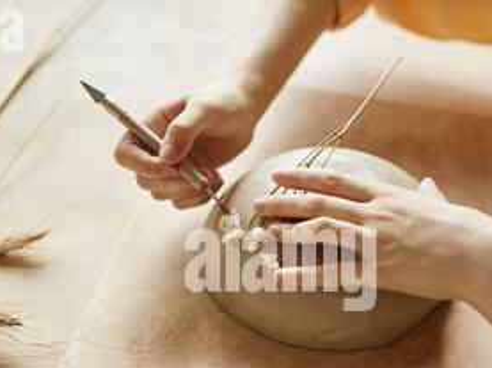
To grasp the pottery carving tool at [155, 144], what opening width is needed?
A gripper closing on the pottery carving tool at [155, 144] needs an opening of about 1.2 centimetres.
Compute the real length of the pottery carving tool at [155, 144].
End to end, the pottery carving tool at [155, 144] spans about 14.7 centimetres.
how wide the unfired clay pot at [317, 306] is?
The width across the unfired clay pot at [317, 306] works out to 16.0 centimetres.
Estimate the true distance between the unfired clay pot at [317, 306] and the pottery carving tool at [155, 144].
The distance of the unfired clay pot at [317, 306] from the pottery carving tool at [155, 144] is about 17.4 centimetres.
